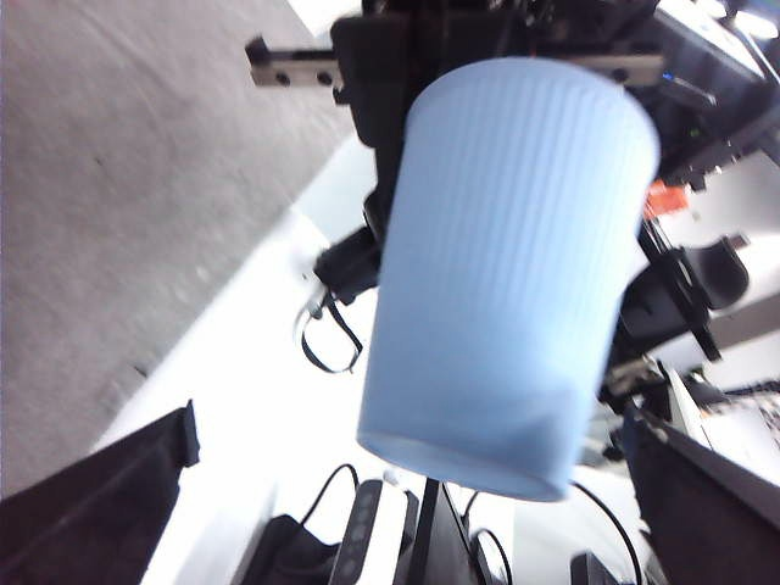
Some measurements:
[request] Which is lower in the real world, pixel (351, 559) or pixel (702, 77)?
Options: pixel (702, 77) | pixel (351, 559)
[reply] pixel (351, 559)
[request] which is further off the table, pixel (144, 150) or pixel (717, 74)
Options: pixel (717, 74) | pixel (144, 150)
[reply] pixel (717, 74)
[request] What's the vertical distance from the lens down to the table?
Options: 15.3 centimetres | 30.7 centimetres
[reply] 30.7 centimetres
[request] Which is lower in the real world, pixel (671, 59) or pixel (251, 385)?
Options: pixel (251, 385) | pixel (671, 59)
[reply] pixel (251, 385)
